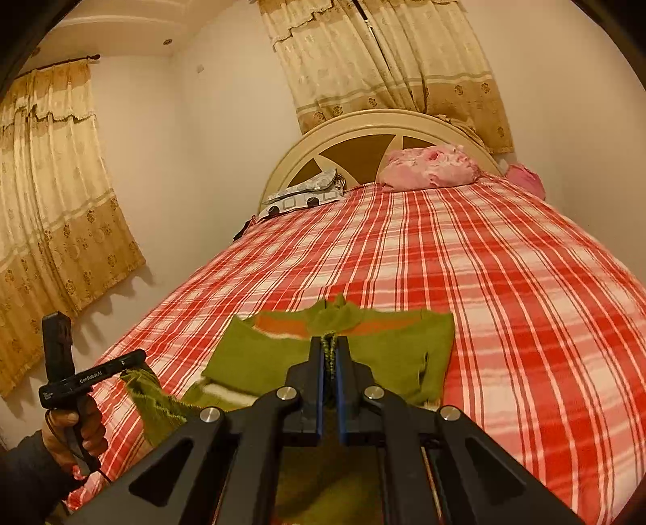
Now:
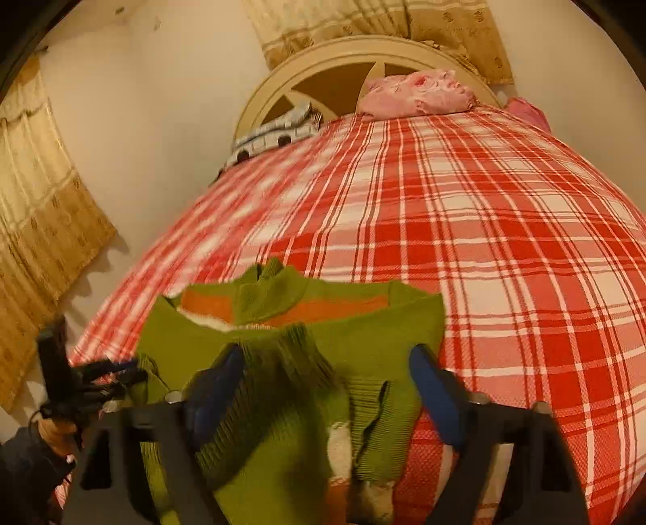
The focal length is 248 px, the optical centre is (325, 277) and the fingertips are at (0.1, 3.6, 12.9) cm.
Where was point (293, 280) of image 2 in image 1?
[355, 310]
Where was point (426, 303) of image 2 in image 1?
[444, 317]
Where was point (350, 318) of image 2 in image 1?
[397, 329]
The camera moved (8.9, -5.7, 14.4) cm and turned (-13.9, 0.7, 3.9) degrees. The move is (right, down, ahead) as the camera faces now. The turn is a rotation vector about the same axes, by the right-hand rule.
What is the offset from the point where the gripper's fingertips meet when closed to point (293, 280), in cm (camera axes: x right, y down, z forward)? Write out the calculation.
In image 1: (355, 310)
Lens distortion: small
With the camera's turn undone = (355, 310) rotated by (13.9, -0.7, -3.9) degrees = (352, 248)
Shift in x = 352 - 293 = 59 px
Pixels from centre = 352 - 325 = 27 px
Depth = (focal length * move right - pixels from centre * move ahead) / shift = (248 * 8.9 - 27 * 14.4) / 59 = (2207.2 - 388.8) / 59 = 1818.4 / 59 = 30.8 cm
Right of the camera = (x - centre x) * depth / focal length = (293 - 325) * 30.8 / 248 = -4.0 cm
Down from the camera = (y - centre y) * depth / focal length = (280 - 277) * 30.8 / 248 = 0.4 cm
From the fingertips = (right, down, depth) - fingertips = (-4.0, 0.4, 30.8) - (0.1, 3.6, 12.9) = (-4.1, -3.2, 17.9) cm
Would the fingertips close on that exact spot? no
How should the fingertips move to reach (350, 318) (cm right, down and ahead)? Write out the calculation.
In image 1: (397, 329)
Lens distortion: small
With the camera's turn undone = (397, 329) rotated by (13.9, -0.7, -3.9) degrees = (394, 263)
Shift in y = 263 - 318 = -55 px
Pixels from centre = 263 - 277 = -14 px
Depth = (focal length * move down - pixels from centre * move ahead) / shift = (248 * (-5.7) - (-14) * 14.4) / (-55) = (-1413.6 - (-201.6)) / (-55) = -1212 / (-55) = 22.0 cm
Right of the camera = (x - centre x) * depth / focal length = (350 - 325) * 22.0 / 248 = 2.2 cm
Down from the camera = (y - centre y) * depth / focal length = (318 - 277) * 22.0 / 248 = 3.6 cm
From the fingertips = (right, down, depth) - fingertips = (2.2, 3.6, 22.0) - (0.1, 3.6, 12.9) = (2.1, 0.0, 9.1) cm
Would the fingertips close on that exact spot? no
